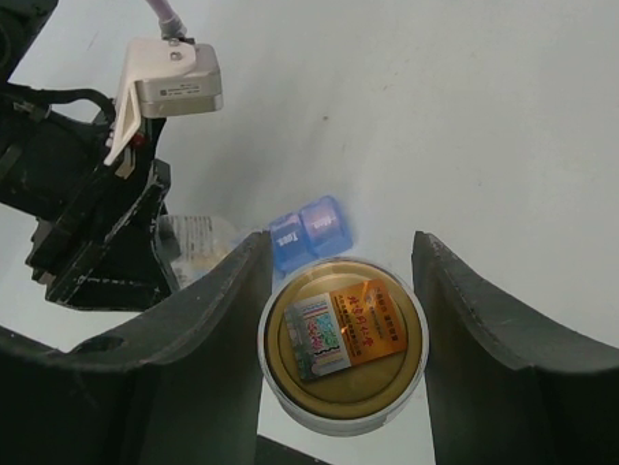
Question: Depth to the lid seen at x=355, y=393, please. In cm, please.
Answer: 11.0 cm.

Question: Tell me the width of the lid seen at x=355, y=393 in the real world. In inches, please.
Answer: 1.3 in.

